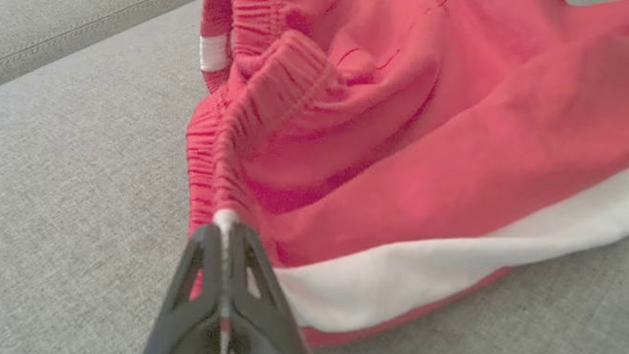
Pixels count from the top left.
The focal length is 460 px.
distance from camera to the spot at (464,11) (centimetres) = 25.4
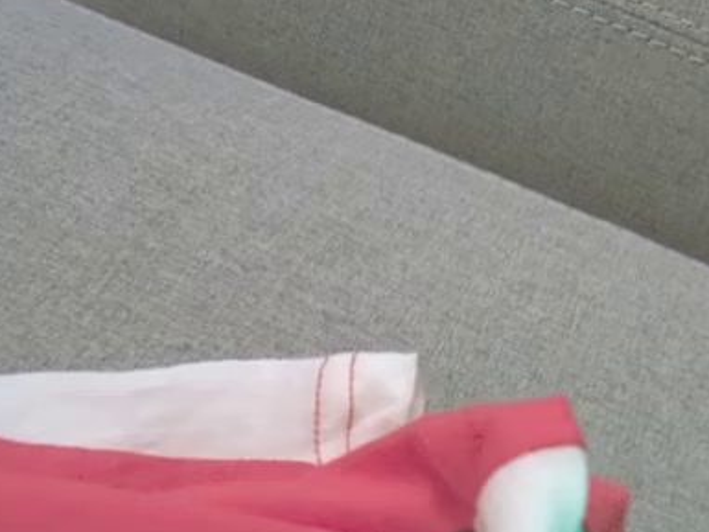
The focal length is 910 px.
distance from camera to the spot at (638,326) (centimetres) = 18.4
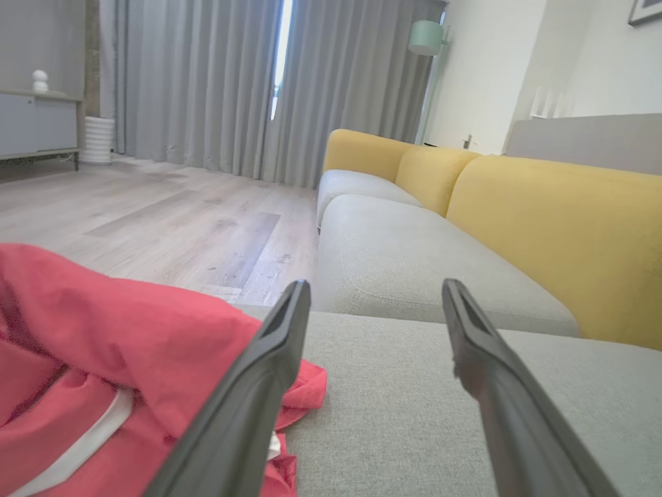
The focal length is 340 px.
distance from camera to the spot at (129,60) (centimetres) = 332.7
